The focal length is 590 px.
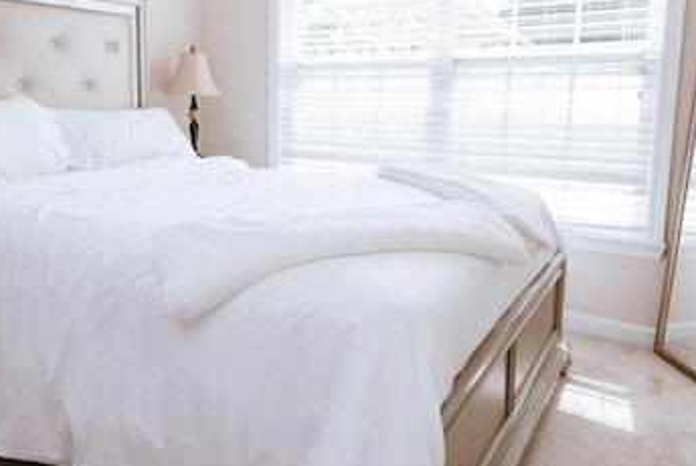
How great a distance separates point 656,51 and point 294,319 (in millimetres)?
2283

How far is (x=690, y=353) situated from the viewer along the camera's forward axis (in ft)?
8.66

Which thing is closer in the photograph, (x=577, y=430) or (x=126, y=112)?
(x=577, y=430)

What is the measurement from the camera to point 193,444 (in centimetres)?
117

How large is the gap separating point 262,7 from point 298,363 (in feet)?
9.14

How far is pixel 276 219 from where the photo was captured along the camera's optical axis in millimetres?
1369

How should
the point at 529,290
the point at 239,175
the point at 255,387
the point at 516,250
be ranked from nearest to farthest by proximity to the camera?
the point at 255,387
the point at 516,250
the point at 529,290
the point at 239,175

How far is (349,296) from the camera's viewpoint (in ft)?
3.57

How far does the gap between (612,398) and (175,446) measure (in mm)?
1710

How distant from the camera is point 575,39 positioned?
9.12 ft

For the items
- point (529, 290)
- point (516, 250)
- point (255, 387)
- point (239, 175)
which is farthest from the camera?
point (239, 175)

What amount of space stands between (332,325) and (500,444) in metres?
0.75

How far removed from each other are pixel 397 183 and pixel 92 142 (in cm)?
130

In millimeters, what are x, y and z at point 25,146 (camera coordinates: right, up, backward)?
(-1199, 313, -2004)

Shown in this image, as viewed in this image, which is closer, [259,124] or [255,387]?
[255,387]

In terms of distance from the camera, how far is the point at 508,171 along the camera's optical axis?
3.00 metres

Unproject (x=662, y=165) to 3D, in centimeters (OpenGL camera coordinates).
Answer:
(127, 30, -274)

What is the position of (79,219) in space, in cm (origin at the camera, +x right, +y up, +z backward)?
(-69, 3, -143)

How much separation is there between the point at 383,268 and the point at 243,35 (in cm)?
263

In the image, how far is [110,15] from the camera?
2774 millimetres

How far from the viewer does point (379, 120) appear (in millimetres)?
3233

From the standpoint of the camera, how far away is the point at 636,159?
280 cm
